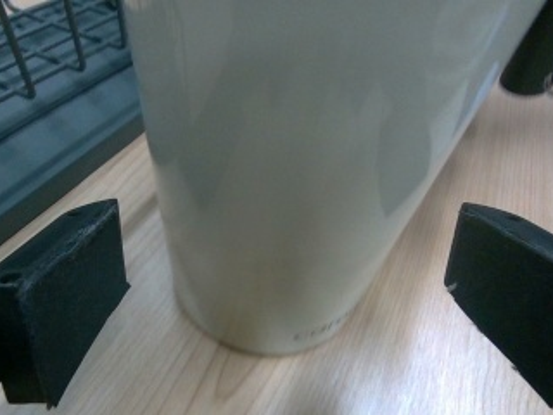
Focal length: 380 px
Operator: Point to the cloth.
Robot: not in frame
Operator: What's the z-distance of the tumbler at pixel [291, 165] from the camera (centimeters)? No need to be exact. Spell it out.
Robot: seven centimetres
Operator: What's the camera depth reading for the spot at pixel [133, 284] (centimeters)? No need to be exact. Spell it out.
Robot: fifteen centimetres
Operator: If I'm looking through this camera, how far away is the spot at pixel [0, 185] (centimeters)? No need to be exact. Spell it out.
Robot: fifteen centimetres
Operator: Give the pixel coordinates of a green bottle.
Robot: not visible
